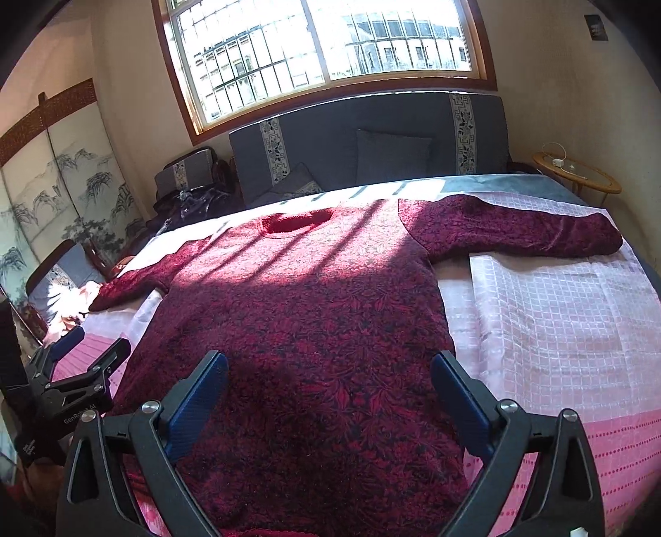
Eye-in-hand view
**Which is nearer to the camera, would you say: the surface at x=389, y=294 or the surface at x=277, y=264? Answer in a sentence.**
The nearer one is the surface at x=389, y=294.

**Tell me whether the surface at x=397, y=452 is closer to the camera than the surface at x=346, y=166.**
yes

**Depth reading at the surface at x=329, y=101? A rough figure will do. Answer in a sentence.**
I'd say 117 centimetres.

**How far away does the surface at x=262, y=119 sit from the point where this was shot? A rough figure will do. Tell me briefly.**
About 127 centimetres from the camera.

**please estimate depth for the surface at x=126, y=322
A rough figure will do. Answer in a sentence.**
That's 36 centimetres.

